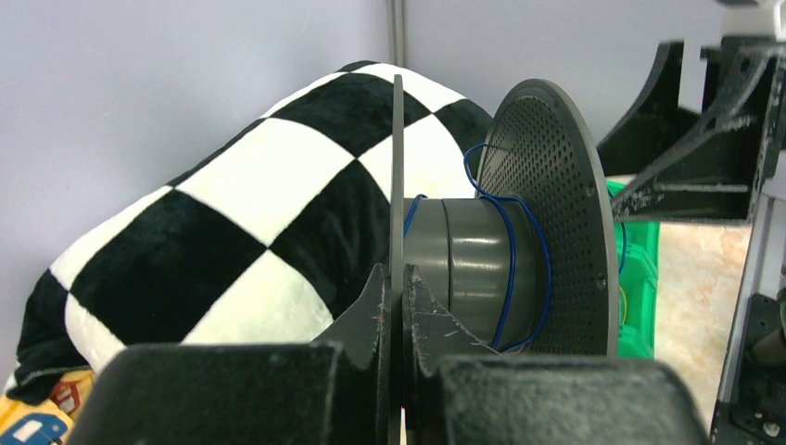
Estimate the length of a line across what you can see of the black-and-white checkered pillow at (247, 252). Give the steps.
Physical size ≈ 67.8 cm
Opposite edges: (28, 402), (470, 101)
Apparent size = sqrt((470 - 28)^2 + (402 - 101)^2) = 535 px
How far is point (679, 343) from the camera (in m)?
0.519
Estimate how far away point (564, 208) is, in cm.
14.7
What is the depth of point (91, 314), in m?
0.395
